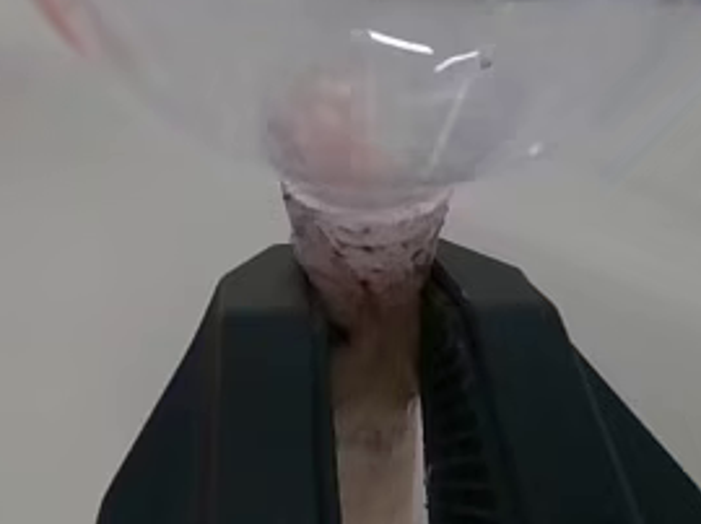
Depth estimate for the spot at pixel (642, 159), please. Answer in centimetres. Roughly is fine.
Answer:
22 centimeters
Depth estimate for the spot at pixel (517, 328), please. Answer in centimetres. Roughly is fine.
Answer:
8 centimeters
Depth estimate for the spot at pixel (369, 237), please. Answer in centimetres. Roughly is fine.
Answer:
8 centimeters
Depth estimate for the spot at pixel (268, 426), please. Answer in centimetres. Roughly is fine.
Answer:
7 centimeters
